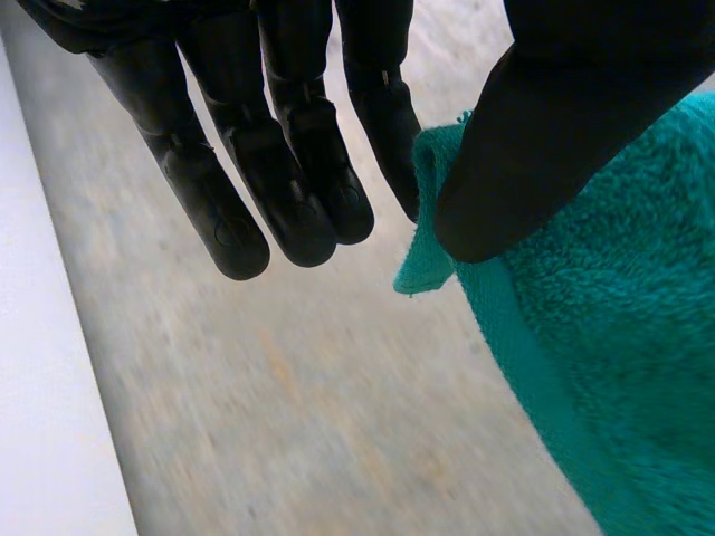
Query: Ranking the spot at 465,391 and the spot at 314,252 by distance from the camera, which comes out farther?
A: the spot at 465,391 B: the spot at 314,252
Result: A
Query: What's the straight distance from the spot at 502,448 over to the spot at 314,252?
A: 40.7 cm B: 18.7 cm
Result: A
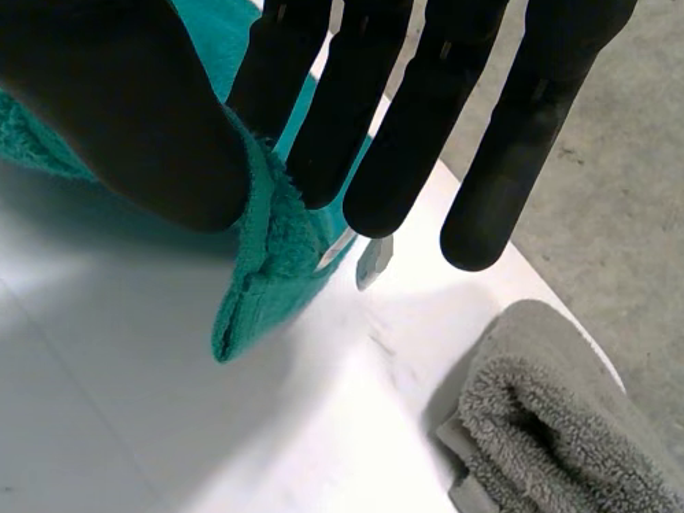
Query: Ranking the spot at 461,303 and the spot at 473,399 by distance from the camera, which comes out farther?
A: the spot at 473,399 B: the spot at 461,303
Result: B
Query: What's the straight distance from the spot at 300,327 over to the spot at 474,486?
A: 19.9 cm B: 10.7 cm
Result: B
